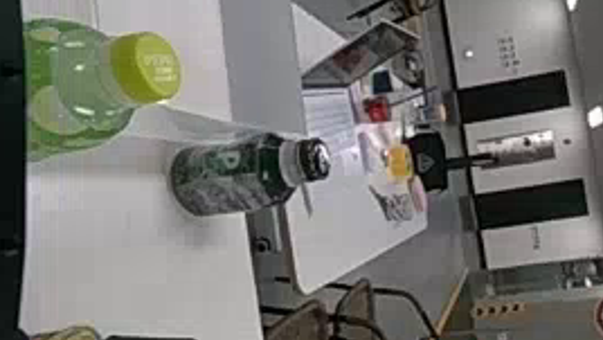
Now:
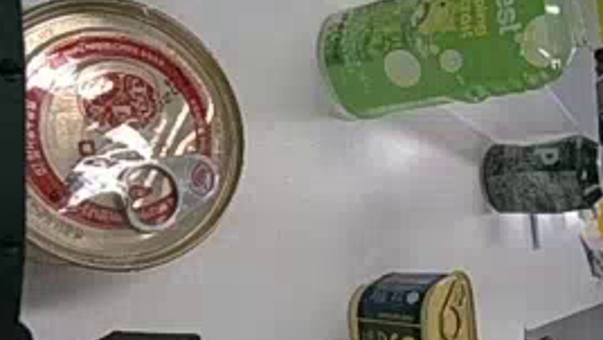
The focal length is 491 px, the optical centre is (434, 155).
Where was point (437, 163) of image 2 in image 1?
[85, 194]
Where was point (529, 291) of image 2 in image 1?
[309, 256]
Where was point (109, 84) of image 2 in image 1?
out of view
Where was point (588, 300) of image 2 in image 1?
[386, 243]
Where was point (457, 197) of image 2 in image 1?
[129, 219]
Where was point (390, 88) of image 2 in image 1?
out of view
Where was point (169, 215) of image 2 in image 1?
out of view
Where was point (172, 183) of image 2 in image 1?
out of view
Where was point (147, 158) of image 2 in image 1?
out of view
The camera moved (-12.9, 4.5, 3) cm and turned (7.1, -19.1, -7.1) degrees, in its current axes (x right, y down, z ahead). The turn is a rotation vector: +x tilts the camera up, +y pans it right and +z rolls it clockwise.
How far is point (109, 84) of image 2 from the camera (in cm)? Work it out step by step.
In image 1: out of view, so can't triangulate
Estimated depth ≈ 13.0 cm
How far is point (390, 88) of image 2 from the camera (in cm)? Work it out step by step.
In image 1: out of view, so can't triangulate
Estimated depth ≈ 24.8 cm
